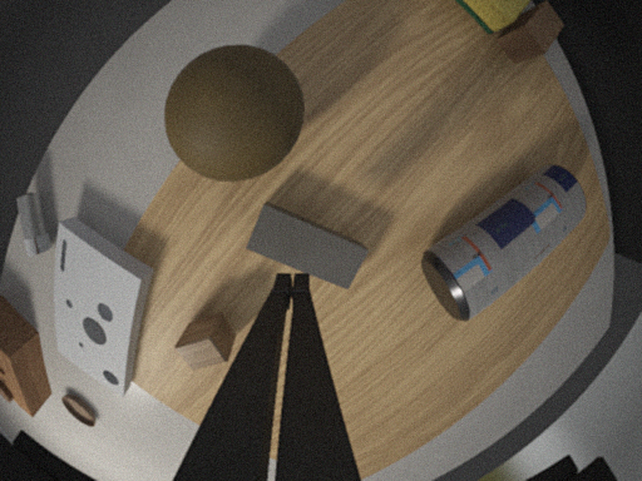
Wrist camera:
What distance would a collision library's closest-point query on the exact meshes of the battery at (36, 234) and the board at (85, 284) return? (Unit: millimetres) 20
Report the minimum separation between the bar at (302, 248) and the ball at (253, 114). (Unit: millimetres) 18
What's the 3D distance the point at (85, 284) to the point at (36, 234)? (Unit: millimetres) 69
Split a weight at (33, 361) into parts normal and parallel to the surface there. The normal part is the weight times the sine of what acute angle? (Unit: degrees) 0
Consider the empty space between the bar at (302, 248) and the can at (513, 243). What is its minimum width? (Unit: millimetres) 36
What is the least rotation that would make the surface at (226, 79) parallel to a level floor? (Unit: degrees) 11
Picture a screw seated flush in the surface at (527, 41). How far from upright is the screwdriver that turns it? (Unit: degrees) 89
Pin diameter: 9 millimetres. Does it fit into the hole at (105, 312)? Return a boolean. true
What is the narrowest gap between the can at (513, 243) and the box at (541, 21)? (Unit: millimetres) 83
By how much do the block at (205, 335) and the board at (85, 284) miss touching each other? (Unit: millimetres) 38
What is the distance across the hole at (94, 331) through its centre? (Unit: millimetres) 27
